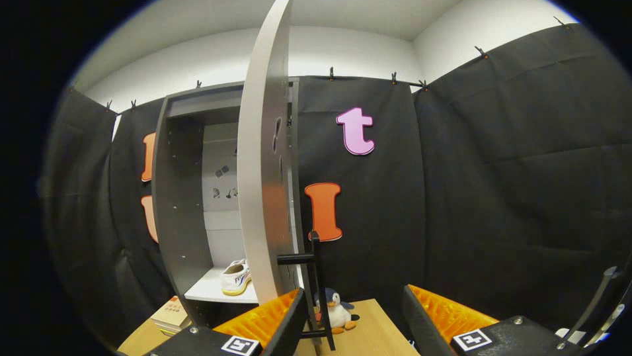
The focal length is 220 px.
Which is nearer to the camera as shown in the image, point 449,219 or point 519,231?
point 519,231

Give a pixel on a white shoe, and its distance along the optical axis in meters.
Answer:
(235, 277), 0.491 meters

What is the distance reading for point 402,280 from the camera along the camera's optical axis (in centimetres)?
100.3

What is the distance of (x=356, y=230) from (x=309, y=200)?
11.56 inches

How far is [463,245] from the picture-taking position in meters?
0.81

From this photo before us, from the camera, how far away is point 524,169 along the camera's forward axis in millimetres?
525

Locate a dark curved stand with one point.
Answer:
(618, 291)

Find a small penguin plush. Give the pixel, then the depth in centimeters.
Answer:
(338, 314), 64.2 centimeters

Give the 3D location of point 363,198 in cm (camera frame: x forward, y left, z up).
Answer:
(106.7, -24.0, -11.5)

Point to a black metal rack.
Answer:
(314, 284)

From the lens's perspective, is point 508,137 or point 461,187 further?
point 461,187

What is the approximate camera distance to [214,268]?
0.68m

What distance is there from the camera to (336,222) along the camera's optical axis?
104.2cm

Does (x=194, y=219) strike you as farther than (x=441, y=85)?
No

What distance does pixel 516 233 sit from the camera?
0.53 meters

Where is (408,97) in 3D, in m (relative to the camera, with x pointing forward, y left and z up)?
(1.180, -0.544, 0.592)

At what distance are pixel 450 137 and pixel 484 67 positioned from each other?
1.590 ft

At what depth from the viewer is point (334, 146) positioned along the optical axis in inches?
42.81

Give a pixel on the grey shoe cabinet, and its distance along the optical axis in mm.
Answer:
(178, 205), 555 mm

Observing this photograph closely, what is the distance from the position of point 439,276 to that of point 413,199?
0.52 metres

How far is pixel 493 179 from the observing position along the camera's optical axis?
0.69 metres

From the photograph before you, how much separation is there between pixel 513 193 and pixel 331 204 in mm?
832
